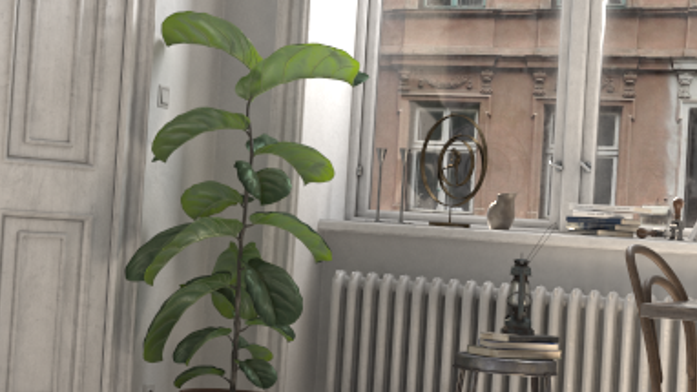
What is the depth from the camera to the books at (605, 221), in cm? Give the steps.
Opposite edges: (565, 222), (636, 222)
Real size across the line of sight ~ 25.6 cm
Size in pixels = 636 - 565 = 71 px
Focal length ~ 1620 px
Depth = focal length * real size / size in pixels = 1620 * 25.6 / 71 = 584.1 cm
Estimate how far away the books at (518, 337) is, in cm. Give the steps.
Opposite edges: (478, 336), (559, 340)
Real size across the line of sight ~ 27.0 cm
Size in pixels = sqrt((559 - 478)**2 + (340 - 336)**2) = 81 px
Depth = focal length * real size / size in pixels = 1620 * 27.0 / 81 = 540.0 cm
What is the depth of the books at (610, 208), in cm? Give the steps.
Opposite edges: (570, 208), (661, 210)
Real size across the line of sight ~ 32.7 cm
Size in pixels = sqrt((661 - 570)**2 + (210 - 208)**2) = 91 px
Depth = focal length * real size / size in pixels = 1620 * 32.7 / 91 = 582.1 cm
